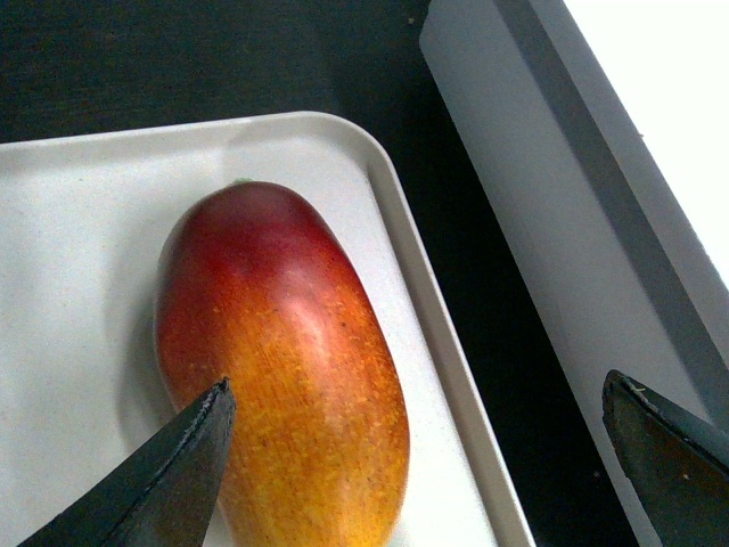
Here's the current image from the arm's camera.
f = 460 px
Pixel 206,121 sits 19.5 centimeters from the camera.
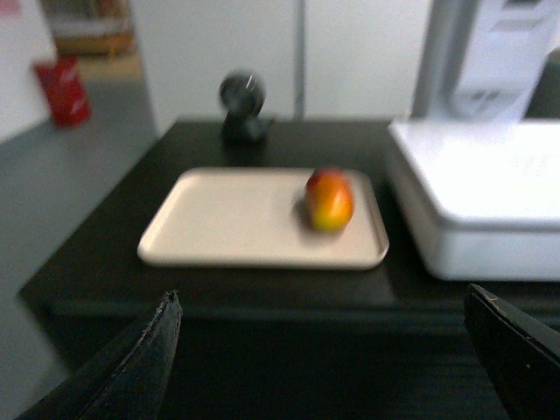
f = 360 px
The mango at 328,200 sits 43.8 centimeters from the camera.
